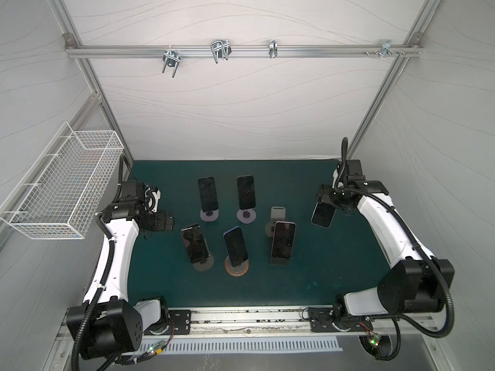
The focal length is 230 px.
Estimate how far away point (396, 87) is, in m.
0.92
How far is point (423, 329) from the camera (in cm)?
42.9
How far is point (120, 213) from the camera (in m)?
0.53
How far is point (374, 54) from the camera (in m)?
0.82
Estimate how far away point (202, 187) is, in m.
0.95
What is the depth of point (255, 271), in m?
0.86
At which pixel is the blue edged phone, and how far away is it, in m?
(234, 241), 0.791 m
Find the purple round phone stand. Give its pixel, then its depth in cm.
(246, 216), 102.3 cm
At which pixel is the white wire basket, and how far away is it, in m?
(63, 193), 0.704 m
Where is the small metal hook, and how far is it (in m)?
(273, 50), 0.806 m
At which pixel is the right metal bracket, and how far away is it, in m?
(386, 48), 0.787 m
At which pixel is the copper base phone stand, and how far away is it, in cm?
(240, 269), 86.3 cm
